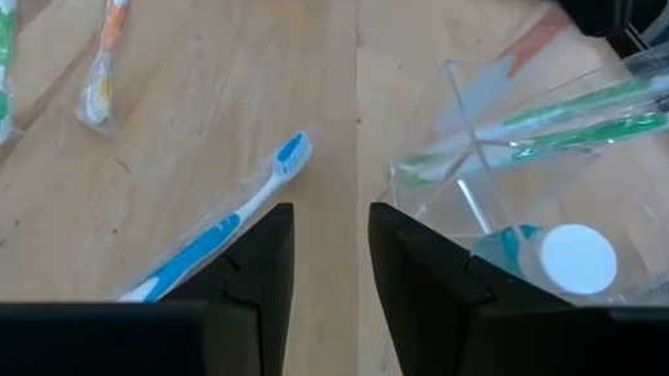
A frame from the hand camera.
fingertips—the blue tube at pixel <564, 260> distance?
a. 18.5 centimetres
b. 8.5 centimetres
c. 40.5 centimetres
Answer: b
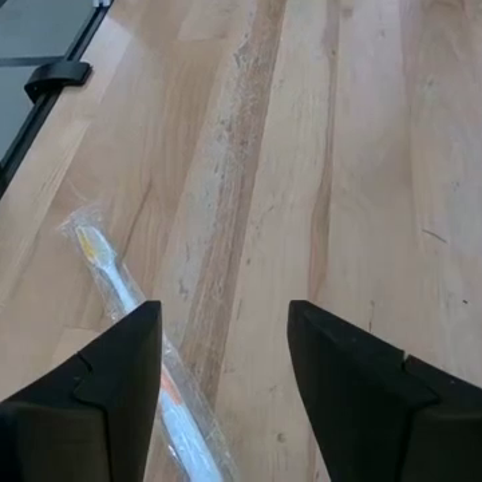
fingertips—the wrapped toothbrush at pixel <117, 283> distance?
a. 26.6 centimetres
b. 8.4 centimetres
c. 15.0 centimetres
Answer: c
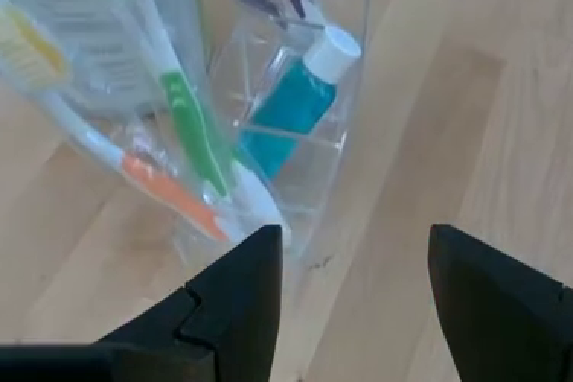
fingertips—the blue tube at pixel <293, 105> distance?
a. 33.5 centimetres
b. 22.7 centimetres
c. 10.4 centimetres
d. 15.4 centimetres
Answer: d
